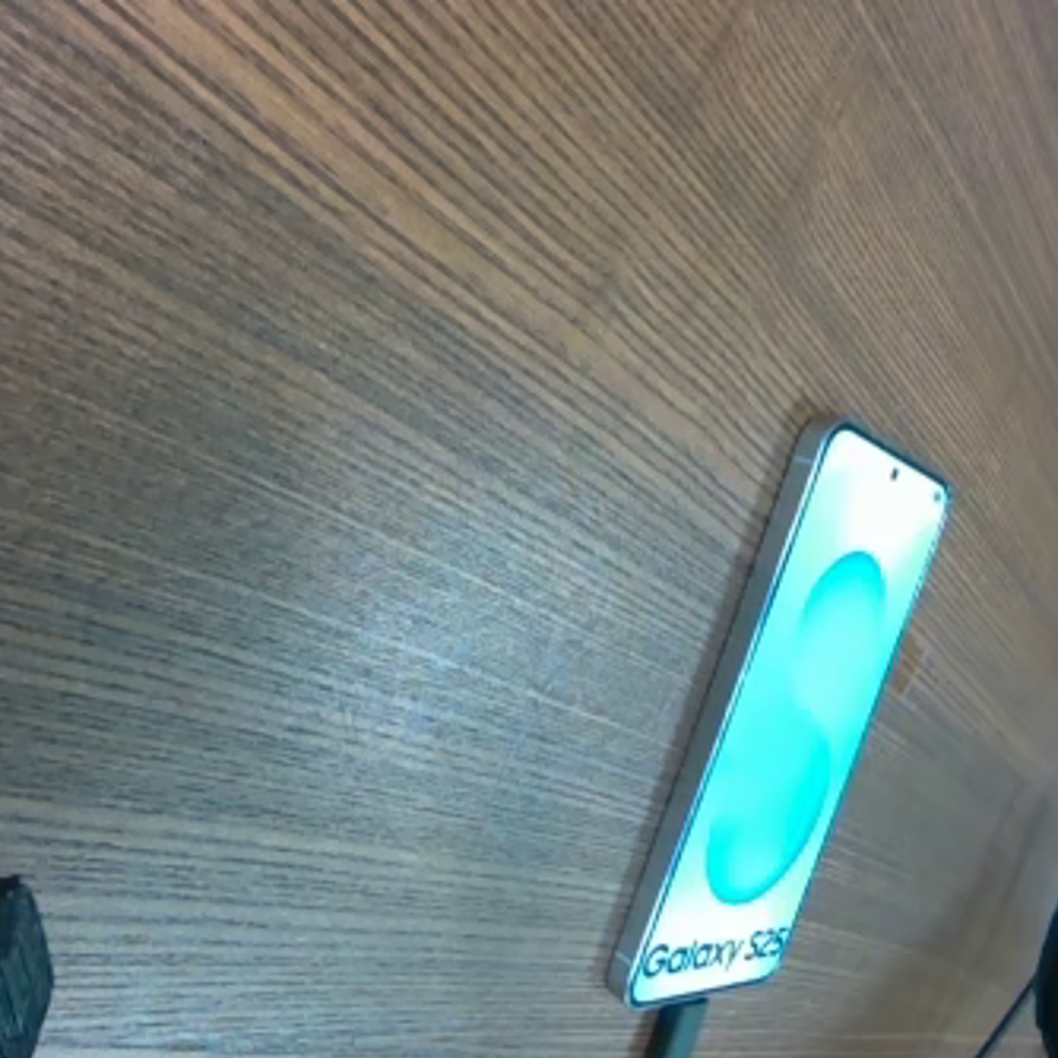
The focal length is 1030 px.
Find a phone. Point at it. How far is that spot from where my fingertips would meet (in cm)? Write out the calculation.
Where the fingertips would meet: pixel (548, 937), depth ≈ 9.5 cm
Phone: pixel (856, 524), depth ≈ 24.8 cm
Ahead = object depth - fingertip depth = 24.8 - 9.5 = 15.3 cm
Right of the fingertips ≈ 7.3 cm
Down from the fingertips ≈ -4.6 cm
Distance = sqrt(ahead^2 + right^2 + down^2) = sqrt(15.3^2 + 7.3^2 + (-4.6)^2) = 17.6 cm
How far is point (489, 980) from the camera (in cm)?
21.2
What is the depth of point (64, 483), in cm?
12.4
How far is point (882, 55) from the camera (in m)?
0.22
